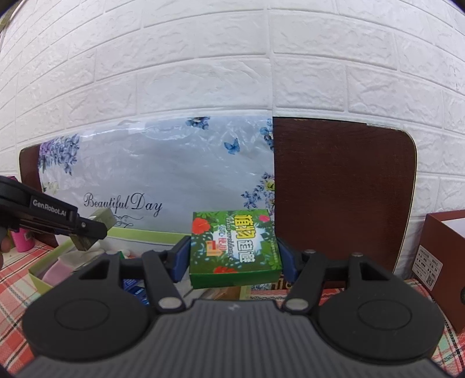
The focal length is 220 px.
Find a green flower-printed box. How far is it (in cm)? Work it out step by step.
Pixel: (234, 249)
Edges: (190, 250), (277, 245)
Size in pixels = sqrt((277 - 190)^2 + (250 - 245)^2) = 87 px
Physical size: about 5.1 cm
Depth = focal length * physical size / size in pixels = 220 * 5.1 / 87 = 12.9 cm
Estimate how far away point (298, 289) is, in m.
0.07
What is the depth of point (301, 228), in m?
0.27
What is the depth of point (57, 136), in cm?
32.8
